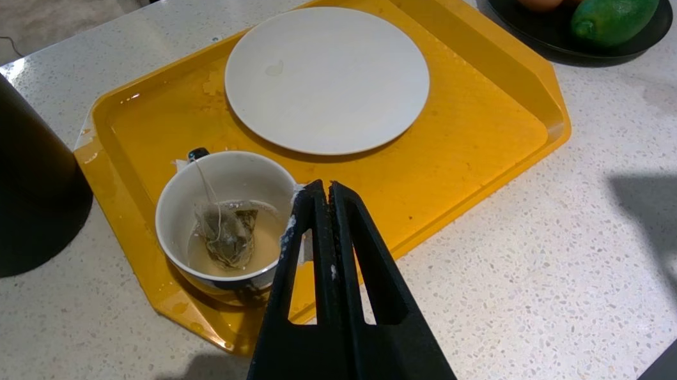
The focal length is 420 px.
So how far away from us is the white plate in this picture?
=> 422 millimetres from the camera.
Tell me how wide the white plate is.
=> I'd estimate 200 millimetres.
Estimate depth: the mug.
=> 283 millimetres or so.
How far off is the yellow tray from whoever took this picture?
=> Around 405 millimetres.
